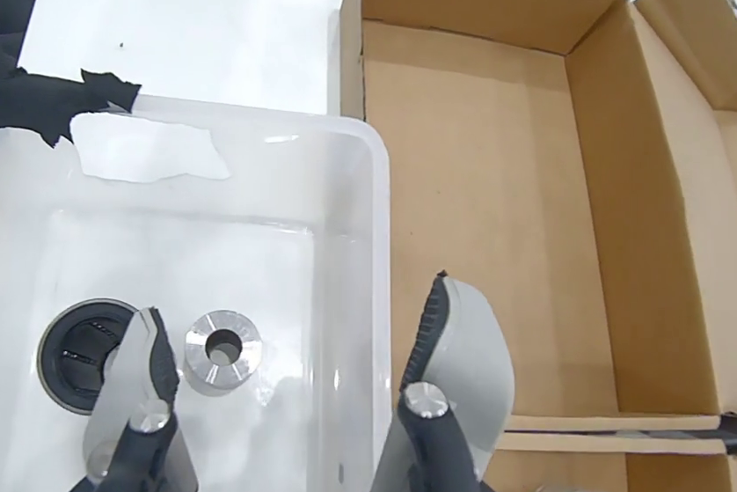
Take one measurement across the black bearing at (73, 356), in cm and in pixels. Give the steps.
Actual size ~ 4.7 cm
Edge pixels: (54, 402), (99, 299)
Size in pixels = sqrt((99 - 54)**2 + (402 - 299)**2) = 112 px
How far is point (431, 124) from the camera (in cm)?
31.6
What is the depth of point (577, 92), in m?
0.339
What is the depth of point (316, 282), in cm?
27.7
